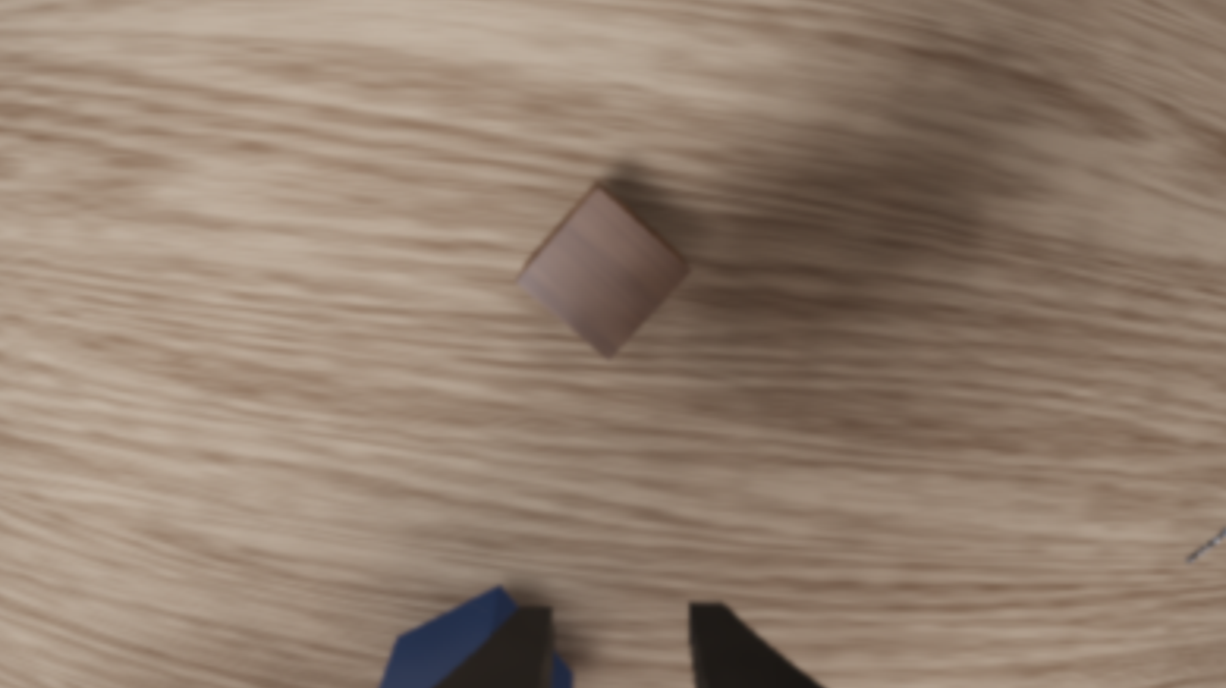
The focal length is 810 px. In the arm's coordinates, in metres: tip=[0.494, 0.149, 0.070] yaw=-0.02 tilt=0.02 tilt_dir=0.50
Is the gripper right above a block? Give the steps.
Block: at (601, 271)
Spot straight below the gripper: (608, 393)
Offset right in the image ≈ -0.001 m
Offset up in the image ≈ 0.044 m
Image right, in the arm's axes = (cos(yaw), sin(yaw)) = (cos(-0.02), sin(-0.02)) = (1.000, -0.020)
Image up, in the arm's axes = (-sin(yaw), cos(yaw)) = (0.020, 1.000)
Move = offset right * image right + offset up * image up = -0.001 * (1.000, -0.020) + 0.044 * (0.020, 1.000) = (0.000, 0.044) m
New position = tip + move = (0.494, 0.149) + (0.000, 0.044) = (0.494, 0.193) m
Distance to move = sqrt(0.000^2 + 0.044^2) = 0.044 m
Lined up (within 0.02 m)? 0.044 >= 0.02, so no
